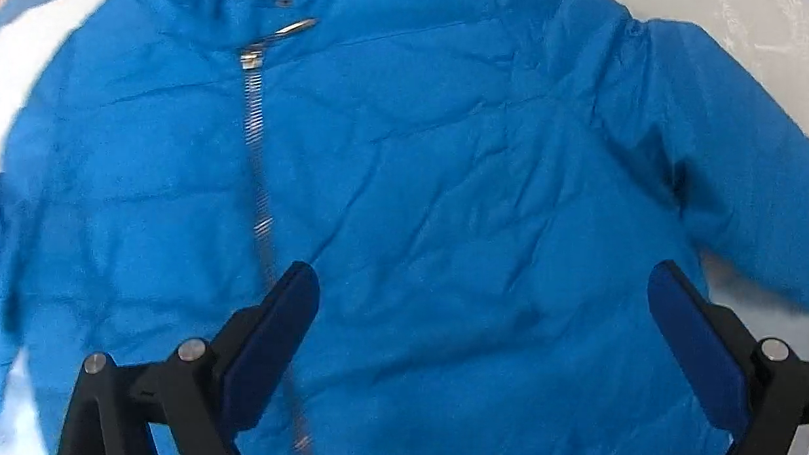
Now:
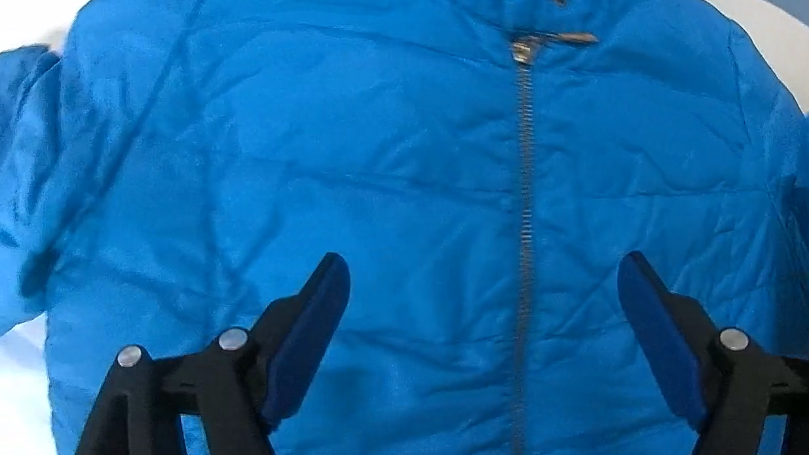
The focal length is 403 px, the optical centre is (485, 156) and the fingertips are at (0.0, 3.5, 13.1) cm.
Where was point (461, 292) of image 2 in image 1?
[217, 260]
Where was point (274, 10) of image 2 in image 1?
[99, 96]
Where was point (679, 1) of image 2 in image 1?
out of view
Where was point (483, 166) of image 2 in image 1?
[221, 162]
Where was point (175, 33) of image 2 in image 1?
[51, 134]
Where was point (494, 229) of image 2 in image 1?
[231, 208]
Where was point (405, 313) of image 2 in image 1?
[188, 284]
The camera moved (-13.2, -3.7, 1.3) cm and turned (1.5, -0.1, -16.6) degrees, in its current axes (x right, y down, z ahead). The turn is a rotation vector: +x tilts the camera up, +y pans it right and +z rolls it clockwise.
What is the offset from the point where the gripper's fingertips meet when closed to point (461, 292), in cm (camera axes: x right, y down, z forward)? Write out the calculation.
Match in image 1: (217, 260)
Lens distortion: too large to triangulate
Depth ≈ 14.9 cm
Right of the camera ≈ -0.9 cm
Down from the camera ≈ 5.2 cm
Offset = (right, down, depth) − fingertips = (-0.9, 5.2, 14.9) − (0.0, 3.5, 13.1) = (-0.9, 1.7, 1.8) cm
Between the fingers? no
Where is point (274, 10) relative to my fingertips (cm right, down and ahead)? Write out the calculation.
Match in image 1: (99, 96)
Lens distortion: too large to triangulate
Depth ≈ 15.4 cm
Right of the camera ≈ -9.5 cm
Down from the camera ≈ -6.5 cm
Offset = (right, down, depth) − fingertips = (-9.5, -6.5, 15.4) − (0.0, 3.5, 13.1) = (-9.5, -10.0, 2.3) cm
Between the fingers? no
